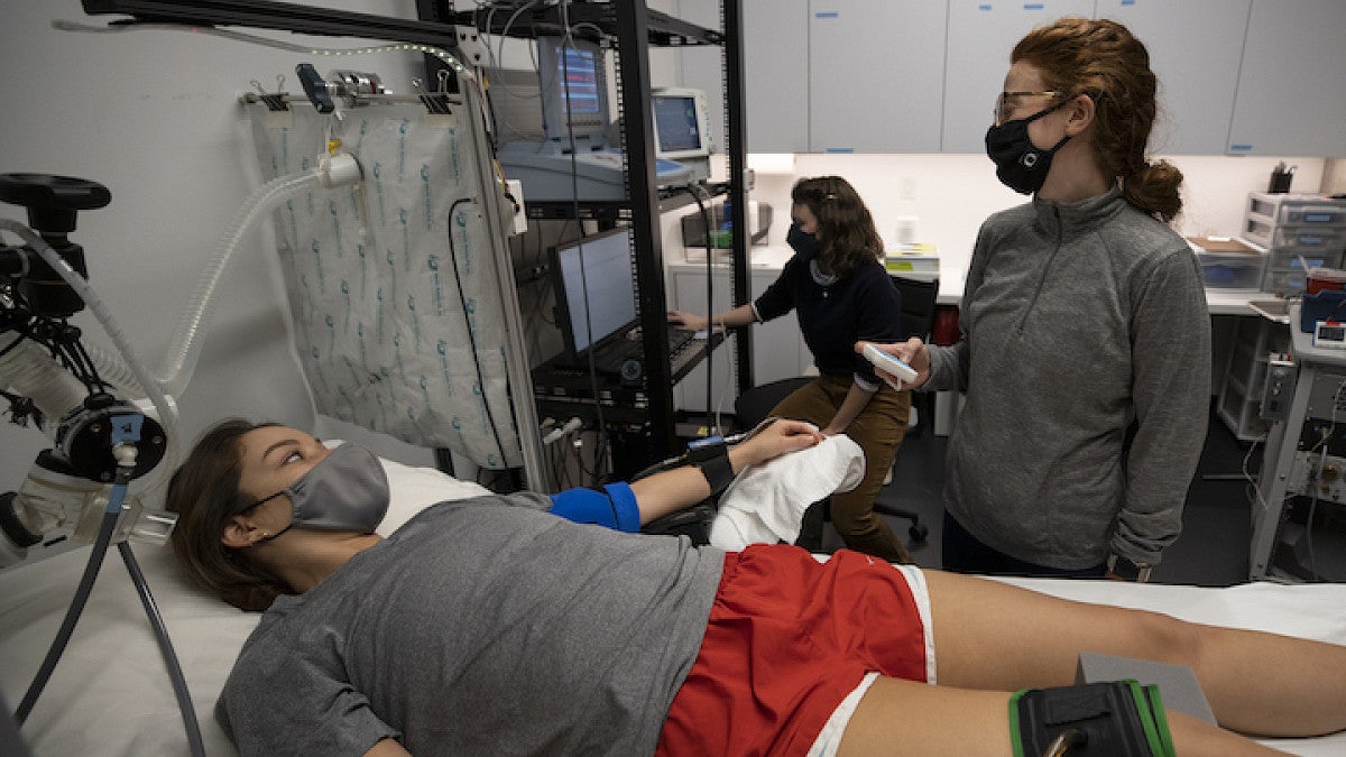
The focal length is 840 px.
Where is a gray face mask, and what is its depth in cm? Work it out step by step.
Position in the image: (339, 494)
Endpoints: (254, 506), (386, 476)
Size in the image = sqrt((386 - 254)^2 + (506 - 476)^2) = 135 px
Actual size: about 16.4 cm
Distance from the camera = focal length * actual size / size in the image = 840 * 16.4 / 135 = 102.0 cm
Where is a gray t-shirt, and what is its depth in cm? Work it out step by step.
Position in the image: (479, 638)
Endpoints: (224, 688), (713, 598)
Size in the image = sqrt((713 - 224)^2 + (688 - 598)^2) = 497 px
Actual size: about 51.6 cm
Distance from the camera = focal length * actual size / size in the image = 840 * 51.6 / 497 = 87.2 cm
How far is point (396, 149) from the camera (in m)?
1.117
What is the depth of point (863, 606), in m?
0.947
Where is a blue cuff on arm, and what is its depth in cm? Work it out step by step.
Position in the image: (600, 507)
Endpoints: (552, 501), (639, 510)
Size in the image = sqrt((639 - 552)^2 + (510 - 501)^2) = 87 px
Actual size: about 12.0 cm
Distance from the camera = focal length * actual size / size in the image = 840 * 12.0 / 87 = 115.9 cm
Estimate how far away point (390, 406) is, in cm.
129.6
